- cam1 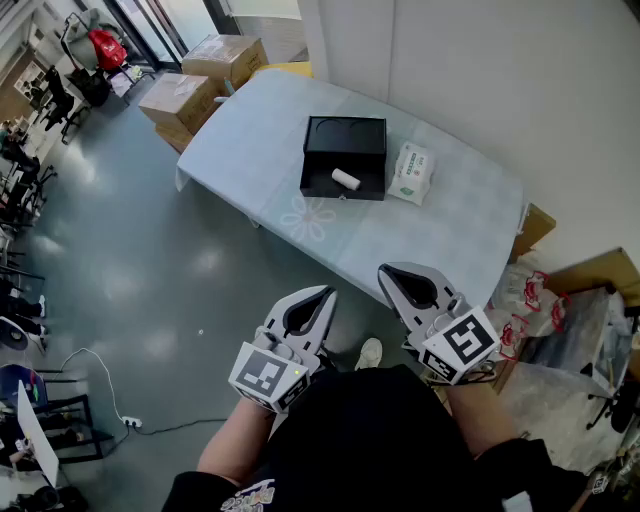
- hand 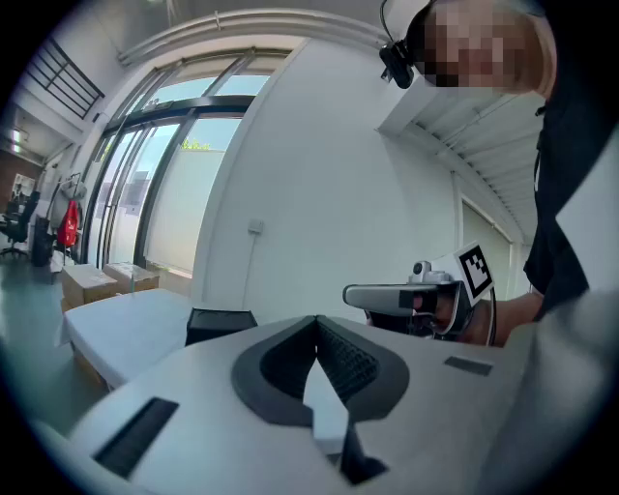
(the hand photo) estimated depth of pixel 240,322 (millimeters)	494
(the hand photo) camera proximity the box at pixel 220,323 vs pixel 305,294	box at pixel 220,323
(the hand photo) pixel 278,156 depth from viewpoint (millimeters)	962
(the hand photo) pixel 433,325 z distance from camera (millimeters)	145
